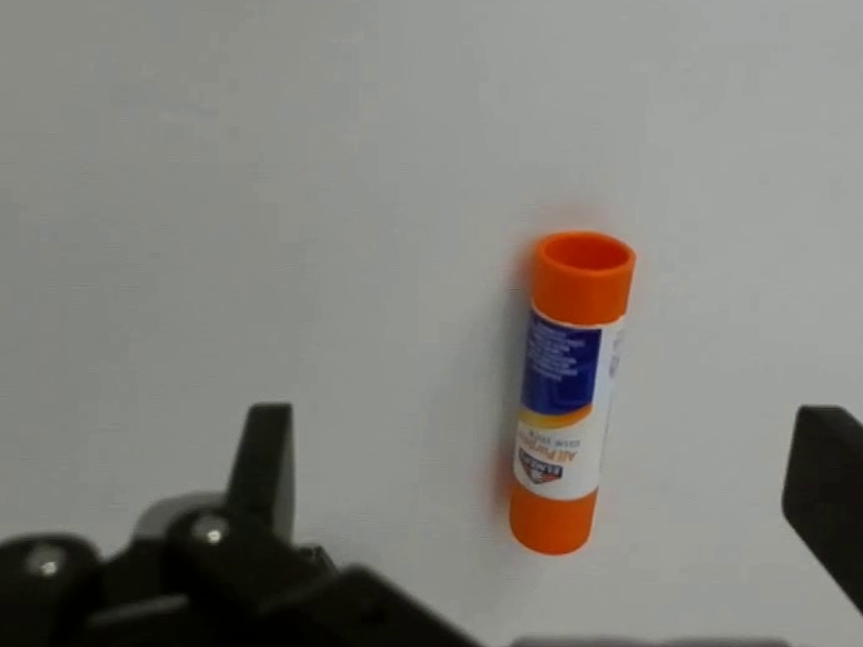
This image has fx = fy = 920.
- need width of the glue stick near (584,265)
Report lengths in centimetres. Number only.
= 2.5
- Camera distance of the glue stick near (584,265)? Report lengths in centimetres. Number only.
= 26.2
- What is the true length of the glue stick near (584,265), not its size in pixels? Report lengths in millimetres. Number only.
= 102
